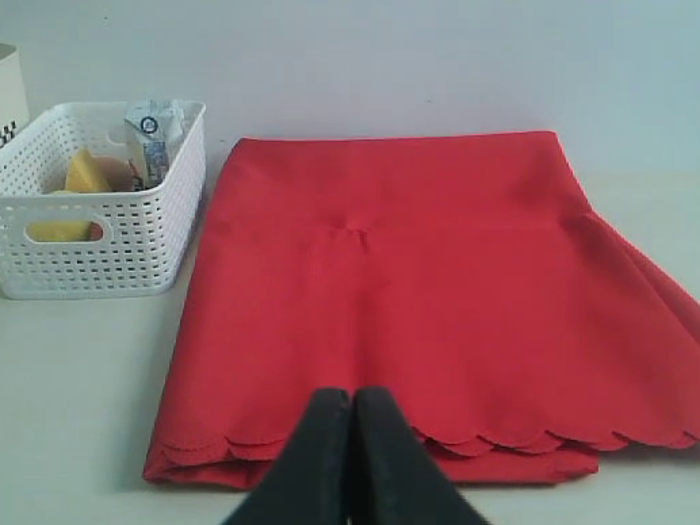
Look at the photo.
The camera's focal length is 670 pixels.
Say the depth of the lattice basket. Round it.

~19 inches

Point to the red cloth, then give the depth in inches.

(438, 284), 20 inches

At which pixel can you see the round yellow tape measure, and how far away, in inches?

not in view

